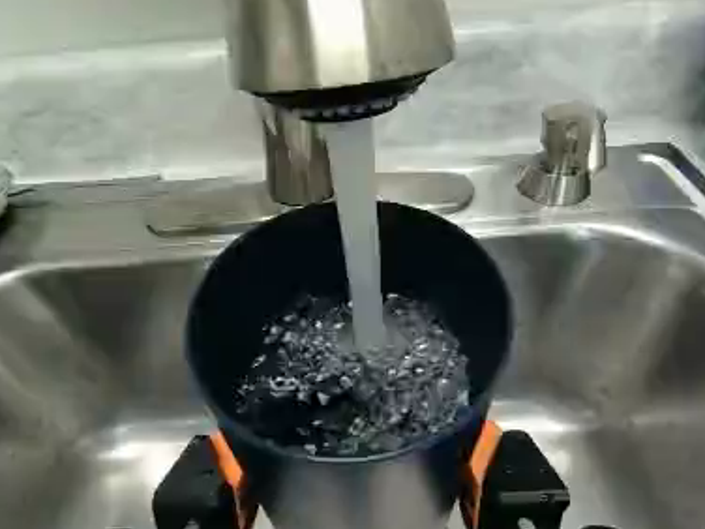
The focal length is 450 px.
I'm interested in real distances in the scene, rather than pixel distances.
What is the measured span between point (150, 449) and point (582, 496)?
40.1 cm

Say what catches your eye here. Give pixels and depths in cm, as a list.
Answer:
- sink [19, 428]: 34.8 cm

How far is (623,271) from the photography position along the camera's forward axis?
0.325 metres

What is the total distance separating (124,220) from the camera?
1.236ft

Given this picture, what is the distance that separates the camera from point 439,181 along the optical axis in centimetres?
37.6

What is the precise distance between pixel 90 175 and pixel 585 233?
1.392ft

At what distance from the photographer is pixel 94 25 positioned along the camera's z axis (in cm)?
38.7

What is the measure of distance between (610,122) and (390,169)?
19.8 cm

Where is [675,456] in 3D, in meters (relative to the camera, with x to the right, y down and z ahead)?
(0.238, 0.141, 0.310)

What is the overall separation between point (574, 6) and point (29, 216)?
18.80 inches

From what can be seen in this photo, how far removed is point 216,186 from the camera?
15.64 inches

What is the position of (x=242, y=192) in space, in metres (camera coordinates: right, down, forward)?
(-0.089, -0.056, 0.377)

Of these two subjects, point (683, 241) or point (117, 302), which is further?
point (117, 302)

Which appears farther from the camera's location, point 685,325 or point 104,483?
point 104,483

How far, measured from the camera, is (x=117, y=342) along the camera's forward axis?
38.1cm

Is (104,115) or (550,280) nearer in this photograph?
(550,280)

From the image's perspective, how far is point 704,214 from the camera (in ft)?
1.072

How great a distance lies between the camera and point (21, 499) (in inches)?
13.46
